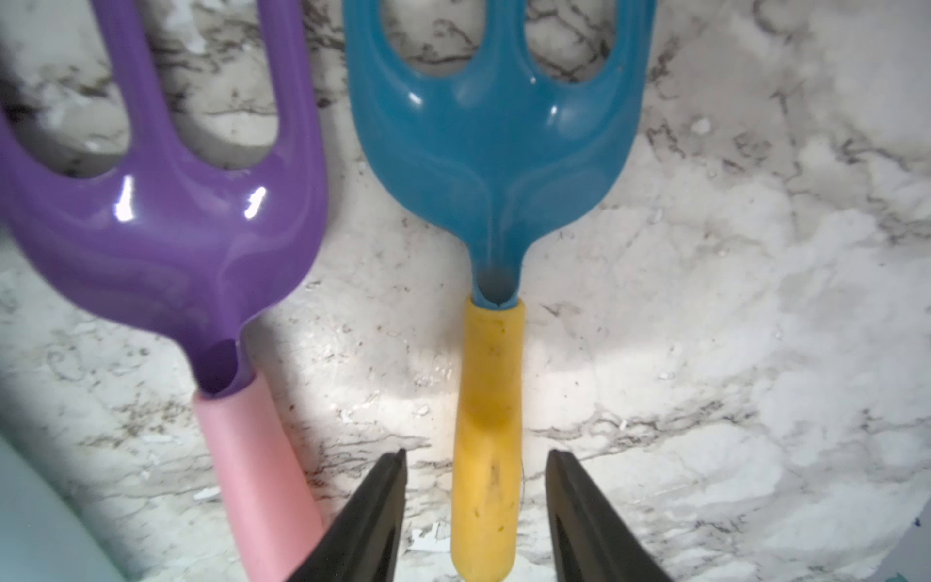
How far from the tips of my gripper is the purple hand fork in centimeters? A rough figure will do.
around 10 centimetres
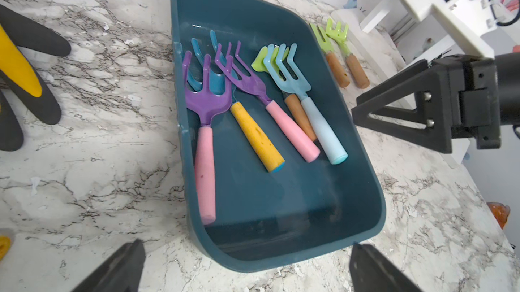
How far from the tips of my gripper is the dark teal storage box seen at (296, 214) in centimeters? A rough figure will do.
around 24 centimetres
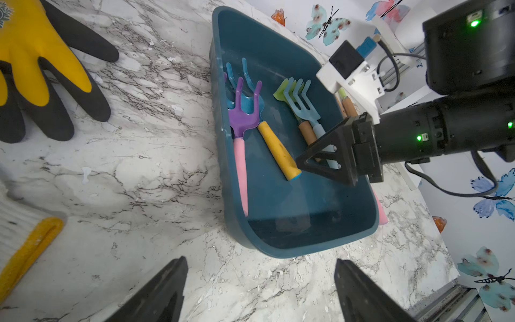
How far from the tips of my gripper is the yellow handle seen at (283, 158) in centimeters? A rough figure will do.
around 20 centimetres
